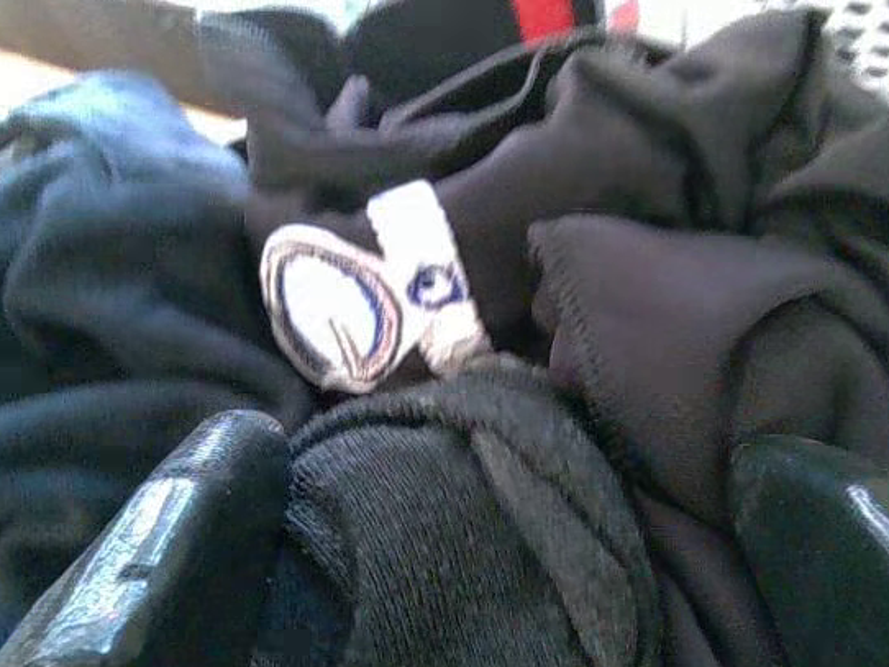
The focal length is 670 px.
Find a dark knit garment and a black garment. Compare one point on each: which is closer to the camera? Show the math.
Dark knit garment: at (465, 525), depth ≈ 8.7 cm
Black garment: at (92, 320), depth ≈ 14.0 cm
Compare the depths: 8.7 < 14.0
Closer: dark knit garment
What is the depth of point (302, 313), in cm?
16.1
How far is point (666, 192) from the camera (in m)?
0.14
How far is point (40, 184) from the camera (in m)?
0.14
